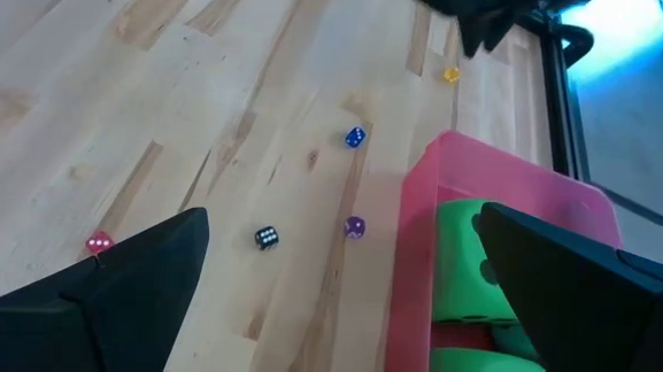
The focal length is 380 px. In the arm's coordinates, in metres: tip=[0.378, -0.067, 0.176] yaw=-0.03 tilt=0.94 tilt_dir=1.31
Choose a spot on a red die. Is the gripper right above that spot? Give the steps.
Red die: at (95, 239)
Spot straight below the gripper: (255, 322)
Error right in the picture ≈ -0.111 m
Error up in the picture ≈ 0.044 m
Picture right, in the arm's axes = (cos(yaw), sin(yaw)) = (cos(-0.03), sin(-0.03)) = (1.000, -0.030)
Picture up, in the arm's axes = (-sin(yaw), cos(yaw)) = (0.030, 1.000)
Move = error right × picture right + error up × picture up = -0.111 × (1.000, -0.030) + 0.044 × (0.030, 1.000) = (-0.110, 0.047) m
Goal = tip + move = (0.378, -0.067) + (-0.110, 0.047) = (0.268, -0.020) m
Distance to move = √((-0.110)² + 0.047²) = 0.120 m
Lined up (within 0.02 m)? 0.120 ≥ 0.02, so no
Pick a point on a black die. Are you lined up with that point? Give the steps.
Black die: at (267, 235)
Spot straight below the gripper: (255, 322)
Error right in the picture ≈ 0.001 m
Error up in the picture ≈ 0.058 m
Picture right, in the arm's axes = (cos(yaw), sin(yaw)) = (cos(-0.03), sin(-0.03)) = (1.000, -0.030)
Picture up, in the arm's axes = (-sin(yaw), cos(yaw)) = (0.030, 1.000)
Move = error right × picture right + error up × picture up = 0.001 × (1.000, -0.030) + 0.058 × (0.030, 1.000) = (0.003, 0.058) m
Goal = tip + move = (0.378, -0.067) + (0.003, 0.058) = (0.381, -0.009) m
Distance to move = √(0.003² + 0.058²) = 0.058 m
Lined up (within 0.02 m)? 0.058 ≥ 0.02, so no
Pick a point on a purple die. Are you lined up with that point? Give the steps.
Purple die: at (354, 223)
Spot straight below the gripper: (255, 322)
Error right in the picture ≈ 0.074 m
Error up in the picture ≈ 0.077 m
Picture right, in the arm's axes = (cos(yaw), sin(yaw)) = (cos(-0.03), sin(-0.03)) = (1.000, -0.030)
Picture up, in the arm's axes = (-sin(yaw), cos(yaw)) = (0.030, 1.000)
Move = error right × picture right + error up × picture up = 0.074 × (1.000, -0.030) + 0.077 × (0.030, 1.000) = (0.076, 0.075) m
Goal = tip + move = (0.378, -0.067) + (0.076, 0.075) = (0.454, 0.008) m
Distance to move = √(0.076² + 0.075²) = 0.107 m
Lined up (within 0.02 m)? 0.107 ≥ 0.02, so no
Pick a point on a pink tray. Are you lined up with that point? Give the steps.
Pink tray: at (463, 170)
Spot straight below the gripper: (255, 322)
Error right in the picture ≈ 0.178 m
Error up in the picture ≈ 0.134 m
Picture right, in the arm's axes = (cos(yaw), sin(yaw)) = (cos(-0.03), sin(-0.03)) = (1.000, -0.030)
Picture up, in the arm's axes = (-sin(yaw), cos(yaw)) = (0.030, 1.000)
Move = error right × picture right + error up × picture up = 0.178 × (1.000, -0.030) + 0.134 × (0.030, 1.000) = (0.182, 0.129) m
Goal = tip + move = (0.378, -0.067) + (0.182, 0.129) = (0.560, 0.062) m
Distance to move = √(0.182² + 0.129²) = 0.223 m
Lined up (within 0.02 m)? 0.223 ≥ 0.02, so no
